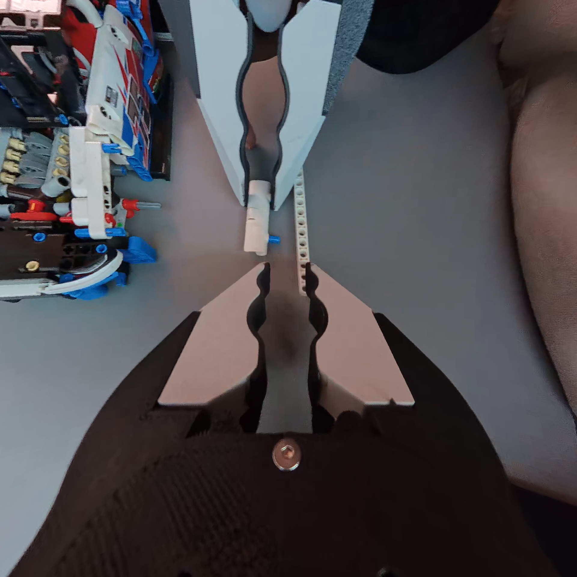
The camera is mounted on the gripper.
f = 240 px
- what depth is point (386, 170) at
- 7.7 inches
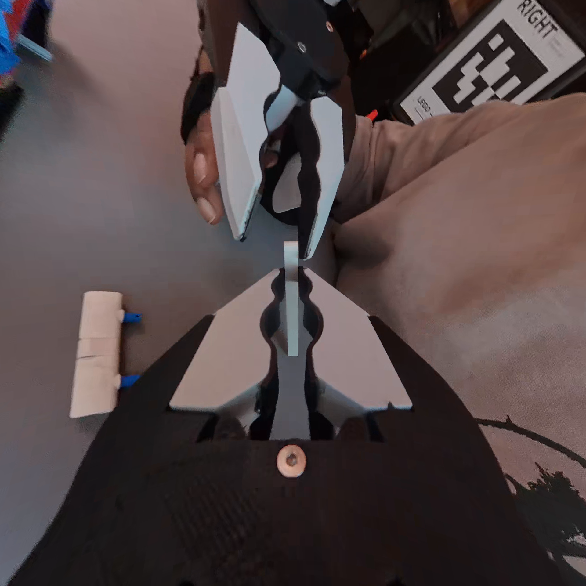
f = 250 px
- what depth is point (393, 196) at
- 11.7 inches
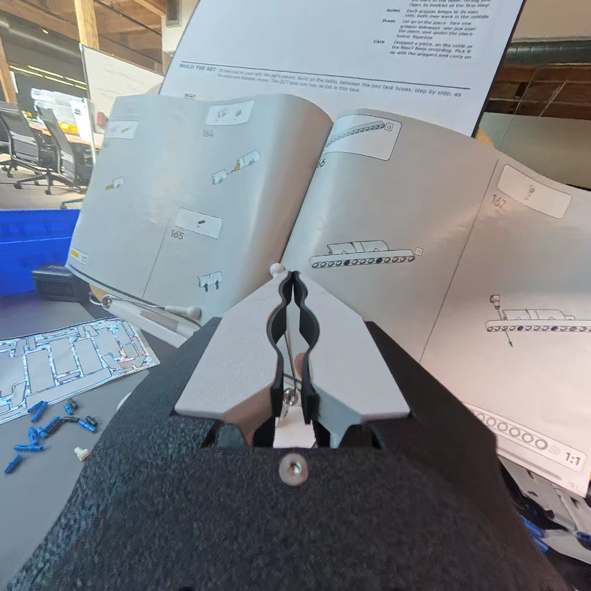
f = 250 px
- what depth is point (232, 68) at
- 8.9 inches
